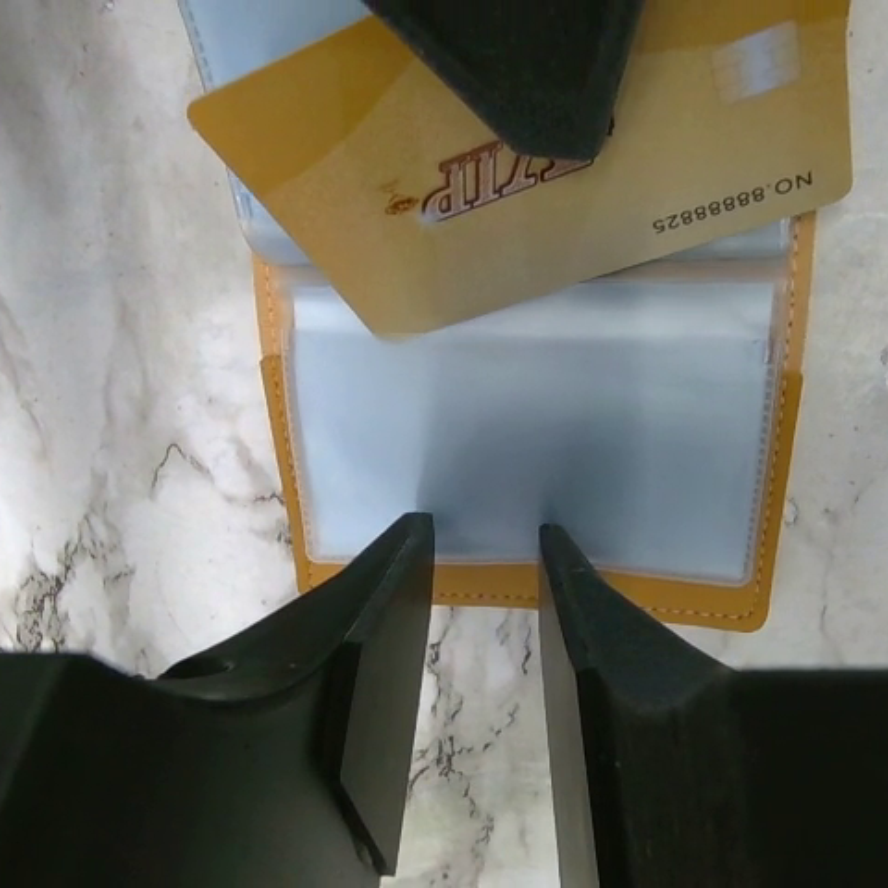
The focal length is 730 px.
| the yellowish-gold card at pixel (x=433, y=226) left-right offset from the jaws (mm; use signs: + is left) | 6 |
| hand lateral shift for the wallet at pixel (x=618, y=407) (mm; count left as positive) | -27 |
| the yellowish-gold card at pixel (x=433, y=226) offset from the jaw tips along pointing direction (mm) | 20 |
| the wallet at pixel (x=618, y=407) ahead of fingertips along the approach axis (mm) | 13 |
